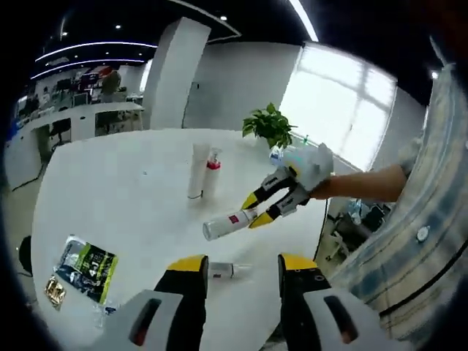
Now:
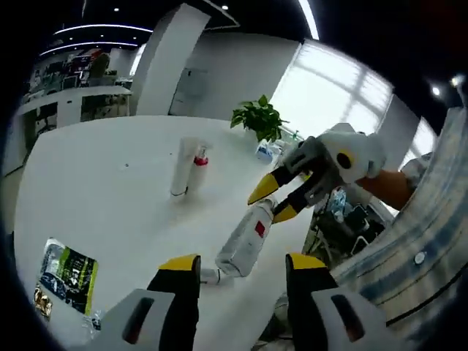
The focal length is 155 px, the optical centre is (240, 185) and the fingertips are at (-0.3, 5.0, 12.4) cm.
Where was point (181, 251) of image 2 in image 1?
[197, 247]
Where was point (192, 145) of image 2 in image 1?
[204, 150]
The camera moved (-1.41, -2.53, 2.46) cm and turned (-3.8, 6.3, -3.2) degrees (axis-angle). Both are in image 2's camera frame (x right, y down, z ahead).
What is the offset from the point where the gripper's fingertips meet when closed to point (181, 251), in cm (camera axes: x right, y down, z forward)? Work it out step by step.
Same point in image 1: (197, 247)
Lens distortion: too large to triangulate
Depth ≈ 28.6 cm
Right of the camera ≈ -12.3 cm
Down from the camera ≈ 13.8 cm
Offset = (right, down, depth) − fingertips = (-12.3, 13.8, 28.6) − (-0.3, 5.0, 12.4) = (-12.0, 8.8, 16.2) cm
Is that point where the fingertips would close? no
